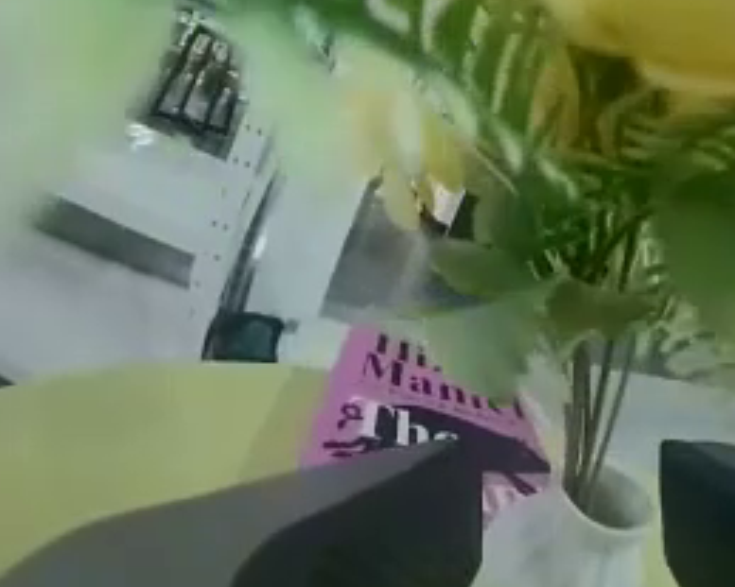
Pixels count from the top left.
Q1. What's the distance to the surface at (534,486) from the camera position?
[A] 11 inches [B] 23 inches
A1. A

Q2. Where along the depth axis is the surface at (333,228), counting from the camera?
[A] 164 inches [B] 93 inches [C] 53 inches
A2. C

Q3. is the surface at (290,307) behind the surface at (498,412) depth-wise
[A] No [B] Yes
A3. B

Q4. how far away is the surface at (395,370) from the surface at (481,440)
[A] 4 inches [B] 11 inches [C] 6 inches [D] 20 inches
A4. A

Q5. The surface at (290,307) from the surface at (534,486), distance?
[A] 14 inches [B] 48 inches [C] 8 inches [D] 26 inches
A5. B

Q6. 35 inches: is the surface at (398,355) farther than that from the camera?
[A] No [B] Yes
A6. A

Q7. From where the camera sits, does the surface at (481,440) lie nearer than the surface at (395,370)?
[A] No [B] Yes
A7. B

